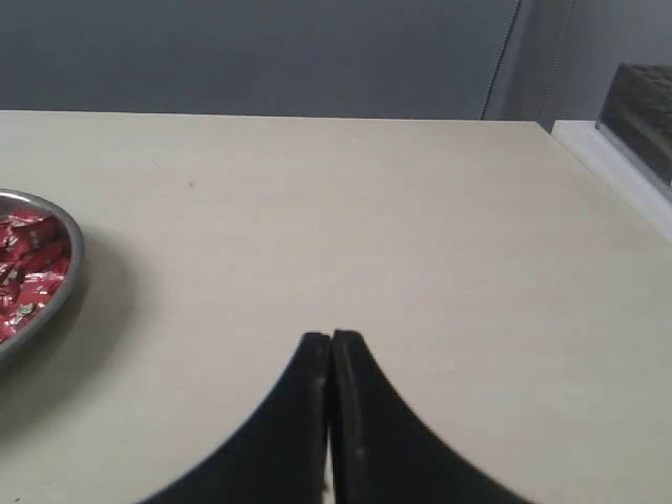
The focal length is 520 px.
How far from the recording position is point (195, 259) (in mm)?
421

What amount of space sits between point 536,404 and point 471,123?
0.443m

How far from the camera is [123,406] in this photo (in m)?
0.306

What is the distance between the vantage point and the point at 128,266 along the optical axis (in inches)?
16.08

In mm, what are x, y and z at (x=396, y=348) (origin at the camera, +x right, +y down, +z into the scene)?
(43, 81, 356)

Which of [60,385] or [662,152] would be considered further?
[662,152]

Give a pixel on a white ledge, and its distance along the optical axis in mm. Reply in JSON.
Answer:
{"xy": [618, 168], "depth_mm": 587}

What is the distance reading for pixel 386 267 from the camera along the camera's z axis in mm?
427

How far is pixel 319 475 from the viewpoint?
0.215 feet

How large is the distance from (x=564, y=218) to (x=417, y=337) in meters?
0.234

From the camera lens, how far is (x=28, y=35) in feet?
2.639

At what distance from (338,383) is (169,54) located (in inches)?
34.12

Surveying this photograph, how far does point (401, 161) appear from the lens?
1.922ft

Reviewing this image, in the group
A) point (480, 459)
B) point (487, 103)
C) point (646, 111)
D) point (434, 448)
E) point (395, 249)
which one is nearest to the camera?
point (434, 448)

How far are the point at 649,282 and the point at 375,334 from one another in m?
0.243

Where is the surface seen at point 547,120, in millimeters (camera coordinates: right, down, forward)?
(413, -213, 1008)

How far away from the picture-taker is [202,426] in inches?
11.78

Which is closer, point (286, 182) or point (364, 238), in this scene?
point (364, 238)
